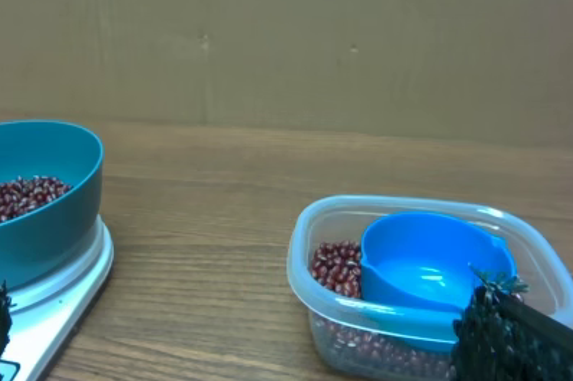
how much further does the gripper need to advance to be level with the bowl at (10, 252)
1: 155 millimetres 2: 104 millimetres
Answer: 1
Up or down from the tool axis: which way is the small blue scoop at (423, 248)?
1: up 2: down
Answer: 2
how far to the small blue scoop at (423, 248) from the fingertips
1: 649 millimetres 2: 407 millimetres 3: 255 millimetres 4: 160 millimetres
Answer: 3
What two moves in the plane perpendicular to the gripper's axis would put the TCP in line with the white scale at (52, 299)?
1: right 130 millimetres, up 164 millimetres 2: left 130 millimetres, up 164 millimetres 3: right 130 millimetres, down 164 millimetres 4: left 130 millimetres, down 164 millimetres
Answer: 4
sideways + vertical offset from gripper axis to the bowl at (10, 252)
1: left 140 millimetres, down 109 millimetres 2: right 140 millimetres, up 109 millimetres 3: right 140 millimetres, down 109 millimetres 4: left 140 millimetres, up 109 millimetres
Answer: 1
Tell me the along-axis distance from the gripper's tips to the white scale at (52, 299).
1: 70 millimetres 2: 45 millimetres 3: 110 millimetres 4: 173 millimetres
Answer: 4
